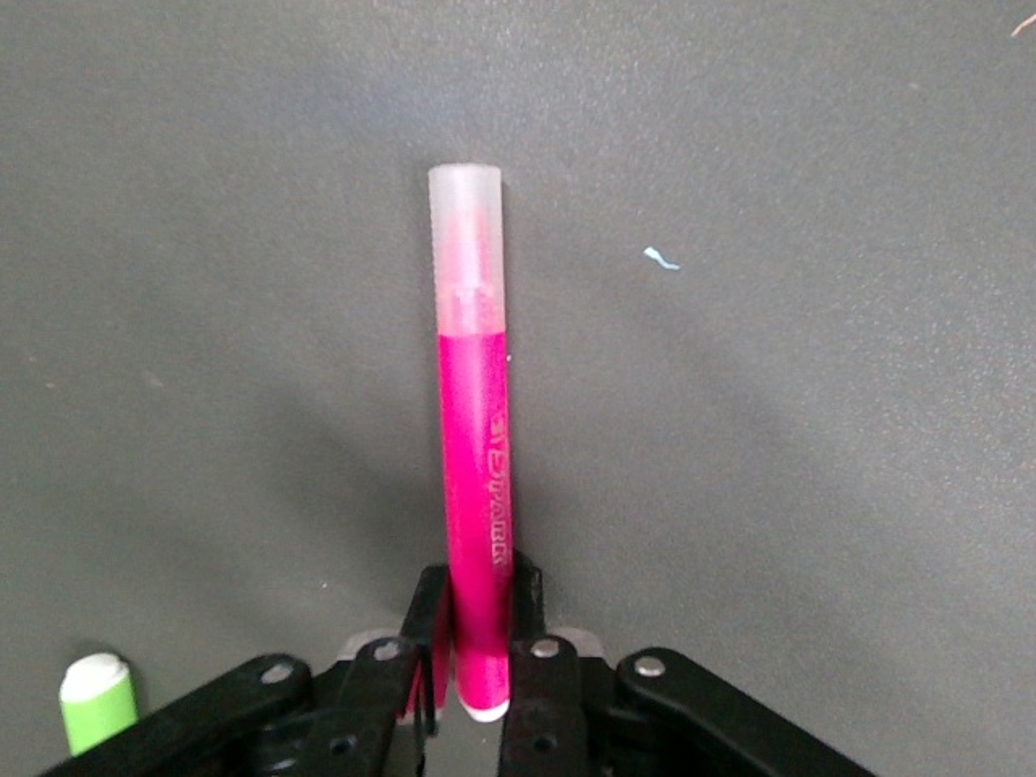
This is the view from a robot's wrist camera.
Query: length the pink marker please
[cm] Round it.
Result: 13 centimeters
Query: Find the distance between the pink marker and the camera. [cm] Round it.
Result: 14 centimeters
